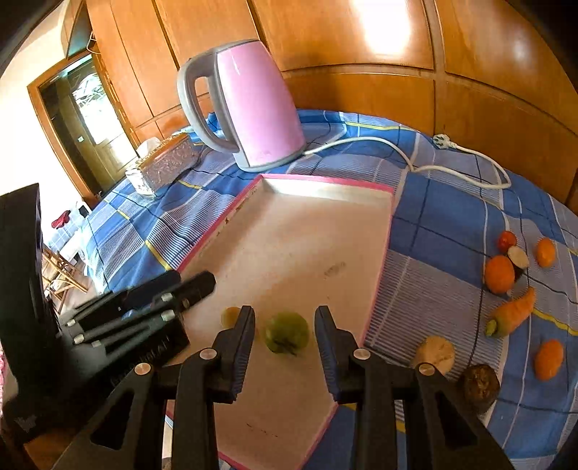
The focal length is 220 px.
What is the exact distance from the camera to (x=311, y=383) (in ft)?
0.47

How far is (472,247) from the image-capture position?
0.18 m

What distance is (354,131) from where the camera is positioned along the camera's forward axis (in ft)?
1.32

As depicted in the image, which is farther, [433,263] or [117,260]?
[117,260]

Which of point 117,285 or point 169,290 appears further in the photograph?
point 117,285

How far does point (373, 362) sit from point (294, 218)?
21.4cm

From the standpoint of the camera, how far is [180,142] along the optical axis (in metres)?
0.45

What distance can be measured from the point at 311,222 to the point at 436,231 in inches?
5.89

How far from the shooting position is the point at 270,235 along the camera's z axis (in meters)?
0.26

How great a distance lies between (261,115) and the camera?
302mm

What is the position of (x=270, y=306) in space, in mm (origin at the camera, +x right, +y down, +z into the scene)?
(-12, 48, 197)

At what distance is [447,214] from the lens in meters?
0.22

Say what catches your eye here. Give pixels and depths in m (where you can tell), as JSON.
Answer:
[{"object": "shallow pink-rimmed tray", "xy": [383, 230]}, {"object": "round green fruit", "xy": [285, 333], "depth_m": 0.153}]

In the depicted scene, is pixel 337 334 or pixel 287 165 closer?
pixel 337 334

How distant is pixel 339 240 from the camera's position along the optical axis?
228 mm

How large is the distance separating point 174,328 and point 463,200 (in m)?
0.34

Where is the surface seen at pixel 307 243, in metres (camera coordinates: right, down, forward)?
(0.025, -0.010, 0.236)

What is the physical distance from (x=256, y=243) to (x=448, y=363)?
224 millimetres
